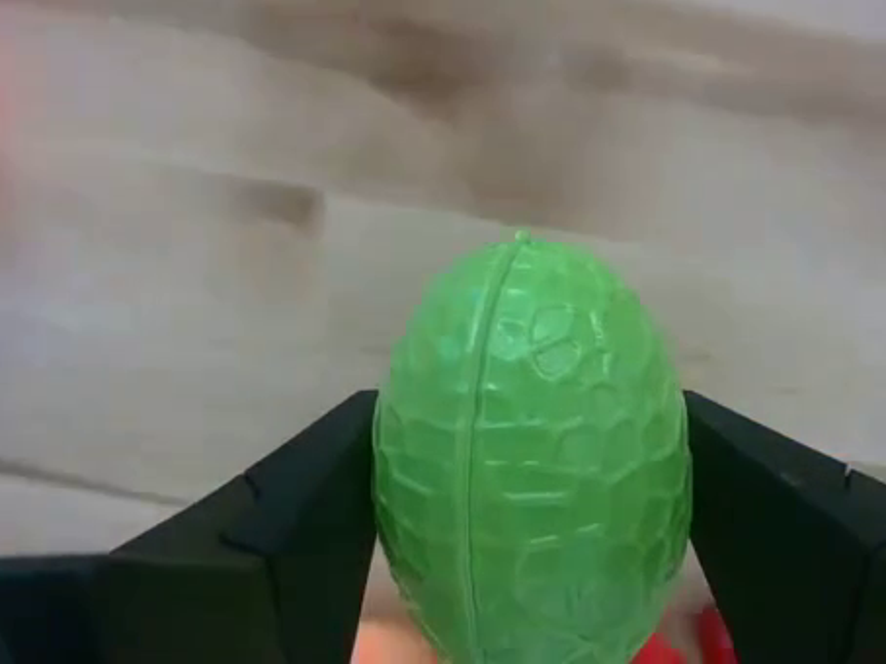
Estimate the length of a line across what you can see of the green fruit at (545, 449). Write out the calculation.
Actual size ≈ 4.5 cm
Endpoints: (375, 449), (687, 449)
Apparent size = 687 − 375 = 312 px
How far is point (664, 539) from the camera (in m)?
0.089
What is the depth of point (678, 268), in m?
0.161
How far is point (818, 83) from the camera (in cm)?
15.5
